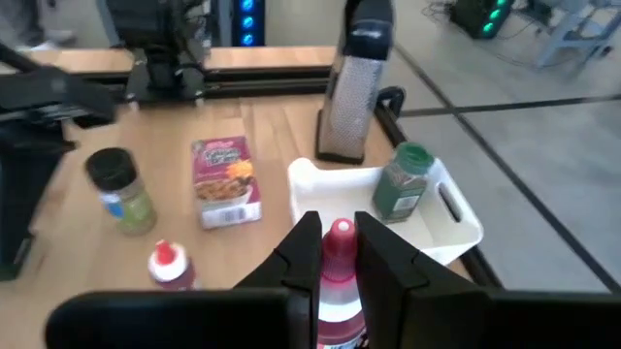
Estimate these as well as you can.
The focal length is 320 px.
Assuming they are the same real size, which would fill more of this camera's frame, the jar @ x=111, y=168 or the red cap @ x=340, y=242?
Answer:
the red cap
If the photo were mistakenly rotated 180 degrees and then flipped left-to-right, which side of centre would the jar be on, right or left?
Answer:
left
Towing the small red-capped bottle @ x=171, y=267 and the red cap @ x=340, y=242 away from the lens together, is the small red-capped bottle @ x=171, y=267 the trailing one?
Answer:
no
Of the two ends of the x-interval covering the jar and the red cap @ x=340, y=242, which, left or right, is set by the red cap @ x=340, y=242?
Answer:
right
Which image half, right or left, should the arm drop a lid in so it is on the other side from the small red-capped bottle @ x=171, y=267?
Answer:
right
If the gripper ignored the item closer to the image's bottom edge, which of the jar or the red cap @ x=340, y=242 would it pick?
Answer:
the jar
